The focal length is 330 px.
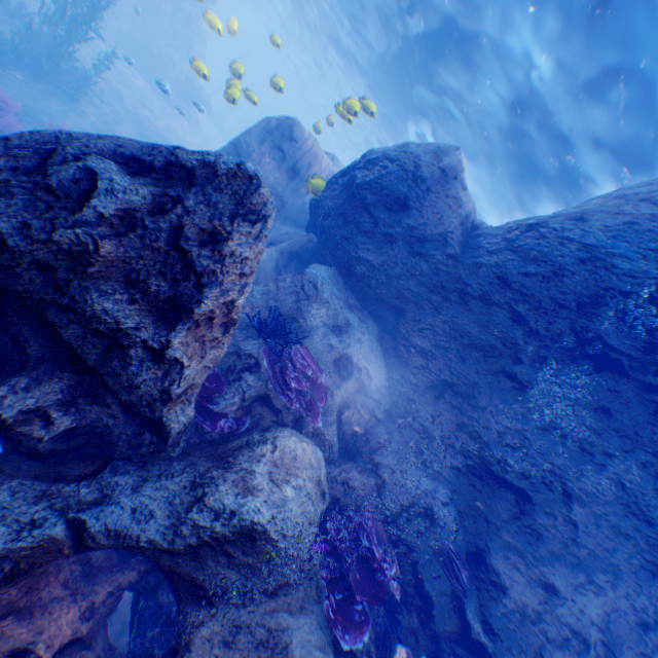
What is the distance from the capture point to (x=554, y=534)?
18.1 feet

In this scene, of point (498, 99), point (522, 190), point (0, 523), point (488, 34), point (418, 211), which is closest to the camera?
point (0, 523)

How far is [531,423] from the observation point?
5840 millimetres

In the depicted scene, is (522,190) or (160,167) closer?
(160,167)

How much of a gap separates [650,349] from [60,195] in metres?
7.81

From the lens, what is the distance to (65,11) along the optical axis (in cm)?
1278

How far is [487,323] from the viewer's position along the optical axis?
6270 mm

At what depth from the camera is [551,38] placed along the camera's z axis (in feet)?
28.4

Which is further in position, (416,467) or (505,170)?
(505,170)

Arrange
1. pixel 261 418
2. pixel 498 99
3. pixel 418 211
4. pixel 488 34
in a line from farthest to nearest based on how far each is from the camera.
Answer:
pixel 498 99 → pixel 488 34 → pixel 418 211 → pixel 261 418

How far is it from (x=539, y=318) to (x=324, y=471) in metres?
4.64

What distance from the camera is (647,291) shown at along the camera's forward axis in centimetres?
509

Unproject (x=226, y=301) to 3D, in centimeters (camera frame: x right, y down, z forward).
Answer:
(-108, -29, 349)

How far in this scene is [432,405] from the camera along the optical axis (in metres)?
6.63

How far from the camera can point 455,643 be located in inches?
207

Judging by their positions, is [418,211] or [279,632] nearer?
[279,632]

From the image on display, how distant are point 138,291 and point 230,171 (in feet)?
4.66

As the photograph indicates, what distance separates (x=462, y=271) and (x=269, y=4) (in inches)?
1670

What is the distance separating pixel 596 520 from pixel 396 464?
3317 millimetres

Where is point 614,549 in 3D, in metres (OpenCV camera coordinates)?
(4.67, 3.61, 5.39)

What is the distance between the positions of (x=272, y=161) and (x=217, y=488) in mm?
9996

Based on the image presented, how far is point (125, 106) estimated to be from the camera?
18.9m

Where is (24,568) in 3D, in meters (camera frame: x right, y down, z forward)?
(-2.58, 2.03, 2.79)
